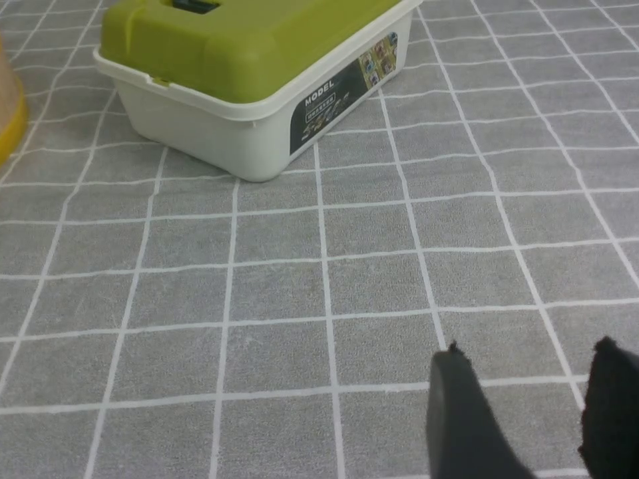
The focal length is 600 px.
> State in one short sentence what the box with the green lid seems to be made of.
It seems to be made of plastic.
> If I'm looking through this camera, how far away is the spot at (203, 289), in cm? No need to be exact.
approx. 31 centimeters
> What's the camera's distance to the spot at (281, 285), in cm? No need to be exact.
approx. 31 centimeters
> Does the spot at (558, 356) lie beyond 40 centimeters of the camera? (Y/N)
N
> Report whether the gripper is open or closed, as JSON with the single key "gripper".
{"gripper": "open"}
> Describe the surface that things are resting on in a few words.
Grey surface with a pale grid
